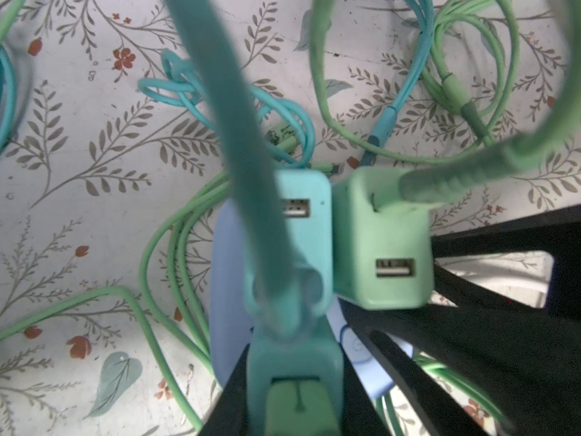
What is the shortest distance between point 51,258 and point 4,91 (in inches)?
3.39

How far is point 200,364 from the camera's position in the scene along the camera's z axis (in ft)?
0.45

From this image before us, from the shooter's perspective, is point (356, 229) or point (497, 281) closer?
point (356, 229)

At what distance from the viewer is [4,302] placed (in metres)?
0.13

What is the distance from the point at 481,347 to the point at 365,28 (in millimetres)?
183

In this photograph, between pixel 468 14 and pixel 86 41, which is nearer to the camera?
pixel 86 41

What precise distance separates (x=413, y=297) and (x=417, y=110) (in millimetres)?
136

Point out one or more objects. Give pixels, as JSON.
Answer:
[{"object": "teal charger plug", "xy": [297, 351]}]

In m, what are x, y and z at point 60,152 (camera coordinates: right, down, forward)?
(-0.129, -0.034, 0.138)

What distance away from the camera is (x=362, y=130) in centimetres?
15.8

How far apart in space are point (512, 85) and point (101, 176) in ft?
0.88

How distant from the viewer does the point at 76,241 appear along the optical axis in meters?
0.14

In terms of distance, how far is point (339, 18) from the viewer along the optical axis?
0.536 ft

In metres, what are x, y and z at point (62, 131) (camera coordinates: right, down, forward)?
(-0.129, -0.046, 0.139)

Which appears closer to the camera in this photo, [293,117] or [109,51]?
[293,117]

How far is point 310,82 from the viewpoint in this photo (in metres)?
0.16

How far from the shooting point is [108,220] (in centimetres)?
13.7

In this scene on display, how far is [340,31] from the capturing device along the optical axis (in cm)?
16.3
